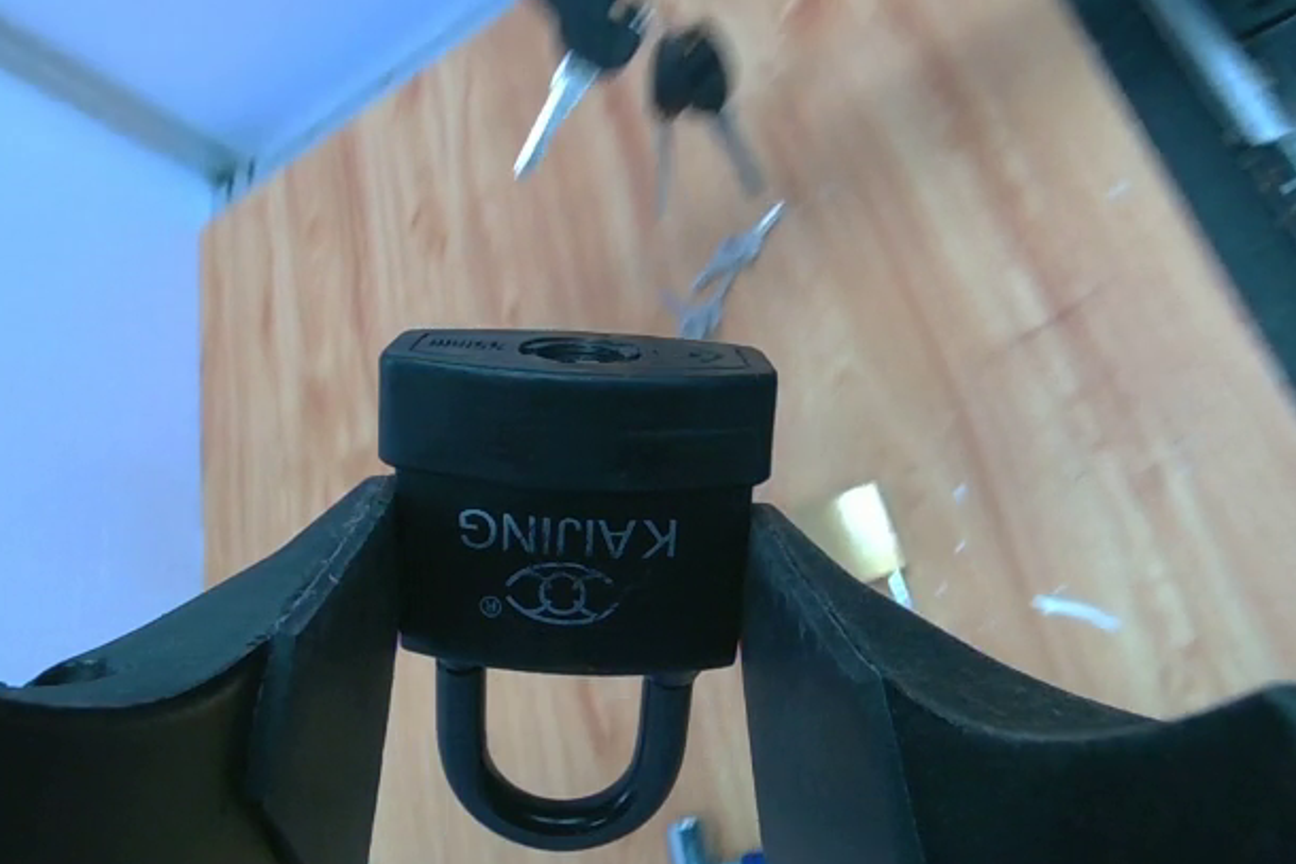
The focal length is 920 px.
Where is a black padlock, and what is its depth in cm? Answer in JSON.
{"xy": [574, 444], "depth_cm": 12.5}
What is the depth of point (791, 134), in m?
0.551
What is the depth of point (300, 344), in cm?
75.6
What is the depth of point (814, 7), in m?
0.568
